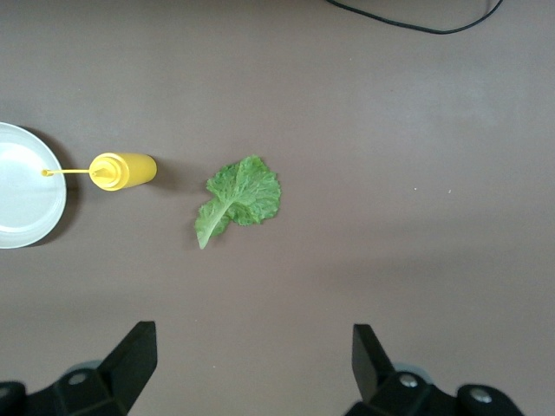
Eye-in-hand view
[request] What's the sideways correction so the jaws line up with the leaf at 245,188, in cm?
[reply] 4.1 left
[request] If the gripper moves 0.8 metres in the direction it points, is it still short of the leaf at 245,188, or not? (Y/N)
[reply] N.
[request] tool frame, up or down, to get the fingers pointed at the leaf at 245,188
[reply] up
